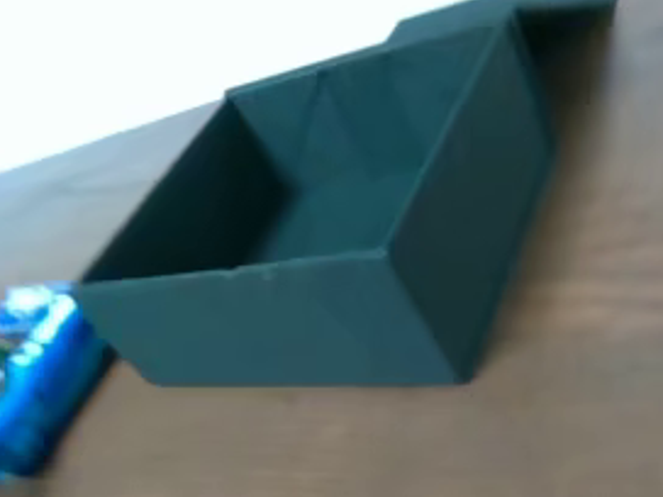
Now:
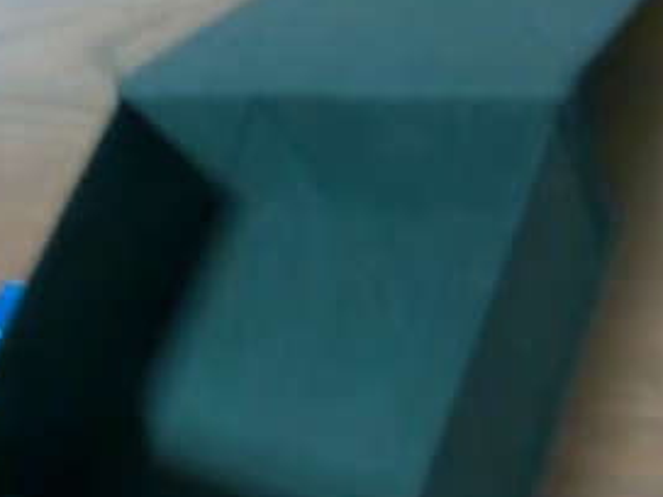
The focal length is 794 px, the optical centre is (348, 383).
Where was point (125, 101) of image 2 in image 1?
[229, 99]
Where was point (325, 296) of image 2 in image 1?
[362, 220]
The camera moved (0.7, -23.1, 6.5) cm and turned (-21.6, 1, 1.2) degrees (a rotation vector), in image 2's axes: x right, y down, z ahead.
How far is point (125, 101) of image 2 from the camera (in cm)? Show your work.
Match in image 1: (229, 99)
Lens distortion: small
Corrected for the turn = (229, 99) rotated by (21.6, -1, -1.2) degrees = (172, -312)
Shift in y = -312 - 101 = -413 px
Pixels from centre = -312 - 383 = -695 px
Depth = (focal length × move down - pixels from centre × move ahead) / shift = (794 × (-23.1) - (-695) × 6.5) / (-413) = (-18341.4 - (-4517.5)) / (-413) = -13823.9 / (-413) = 33.5 cm
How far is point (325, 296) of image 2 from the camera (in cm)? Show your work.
Match in image 1: (362, 220)
Lens distortion: small
Corrected for the turn = (362, 220) rotated by (21.6, -1, -1.2) degrees = (342, -137)
Shift in y = -137 - 296 = -433 px
Pixels from centre = -137 - 383 = -520 px
Depth = (focal length × move down - pixels from centre × move ahead) / shift = (794 × (-23.1) - (-520) × 6.5) / (-433) = (-18341.4 - (-3380)) / (-433) = -14961.4 / (-433) = 34.6 cm
